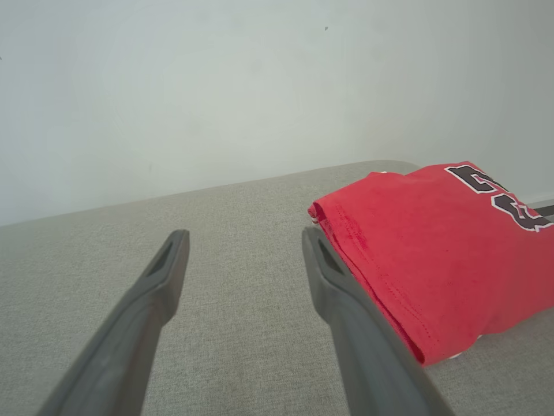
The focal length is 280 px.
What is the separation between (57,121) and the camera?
50.9 centimetres

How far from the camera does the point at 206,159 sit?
596 mm

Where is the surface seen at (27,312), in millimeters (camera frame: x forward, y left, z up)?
(240, 236, -99)

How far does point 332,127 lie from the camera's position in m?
0.62

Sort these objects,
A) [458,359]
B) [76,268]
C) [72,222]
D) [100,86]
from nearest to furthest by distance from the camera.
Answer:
[458,359]
[76,268]
[72,222]
[100,86]

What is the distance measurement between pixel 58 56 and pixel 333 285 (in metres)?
0.62

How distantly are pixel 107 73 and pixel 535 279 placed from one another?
0.64m

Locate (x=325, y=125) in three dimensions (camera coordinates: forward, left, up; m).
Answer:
(0.611, -0.098, 0.171)

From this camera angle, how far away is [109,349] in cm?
5.8

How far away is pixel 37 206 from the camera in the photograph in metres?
0.57

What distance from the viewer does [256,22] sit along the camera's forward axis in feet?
1.66

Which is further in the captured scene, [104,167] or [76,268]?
[104,167]

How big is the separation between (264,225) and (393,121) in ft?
1.45

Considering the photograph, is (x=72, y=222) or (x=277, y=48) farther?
(x=277, y=48)

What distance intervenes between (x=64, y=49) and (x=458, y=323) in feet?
2.14

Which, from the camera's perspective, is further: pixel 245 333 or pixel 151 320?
pixel 245 333

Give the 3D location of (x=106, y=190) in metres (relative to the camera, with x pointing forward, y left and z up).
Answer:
(0.583, 0.364, 0.038)

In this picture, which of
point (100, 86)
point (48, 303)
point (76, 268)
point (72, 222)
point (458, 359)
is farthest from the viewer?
point (100, 86)

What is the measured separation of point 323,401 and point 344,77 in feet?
1.83

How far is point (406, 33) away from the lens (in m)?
0.56

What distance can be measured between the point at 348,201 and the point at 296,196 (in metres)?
0.14

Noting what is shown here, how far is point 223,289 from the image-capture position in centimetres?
25.4

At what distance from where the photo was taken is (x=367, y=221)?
254mm
